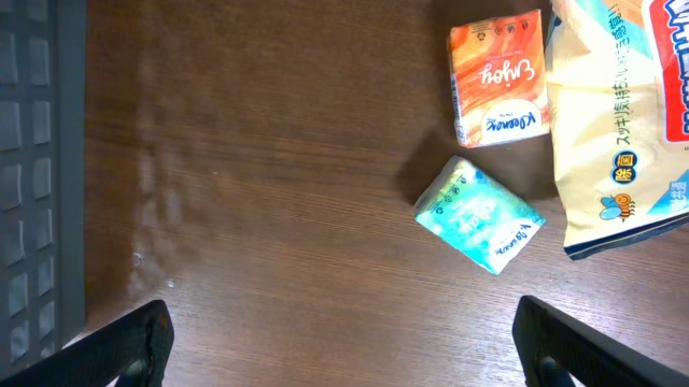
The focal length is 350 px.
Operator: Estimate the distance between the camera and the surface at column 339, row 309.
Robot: 293 mm
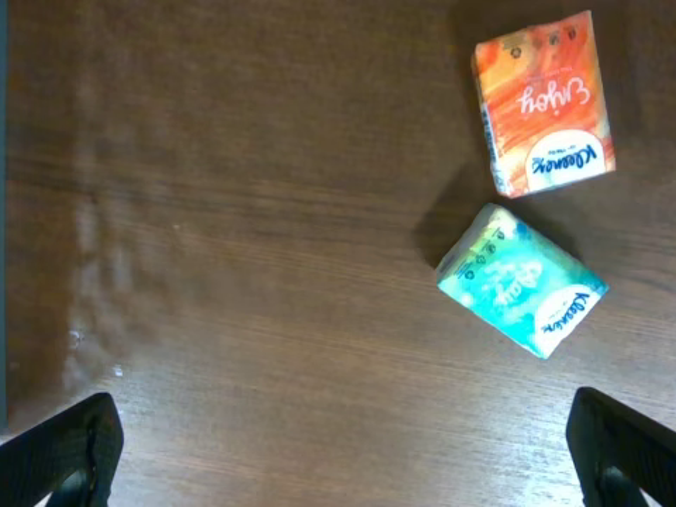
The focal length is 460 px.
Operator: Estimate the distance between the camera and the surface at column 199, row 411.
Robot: 304 mm
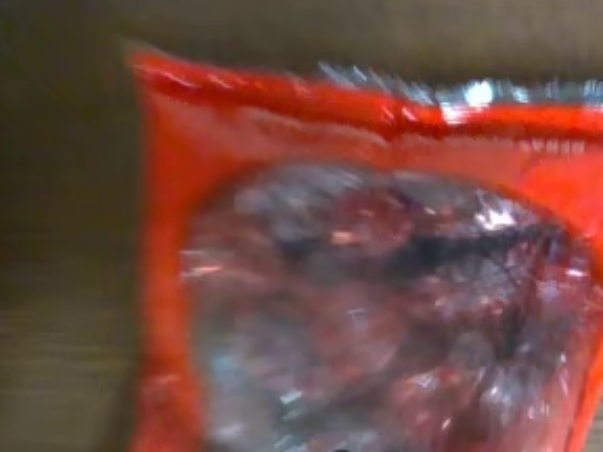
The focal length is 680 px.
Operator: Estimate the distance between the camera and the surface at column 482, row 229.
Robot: 138 mm
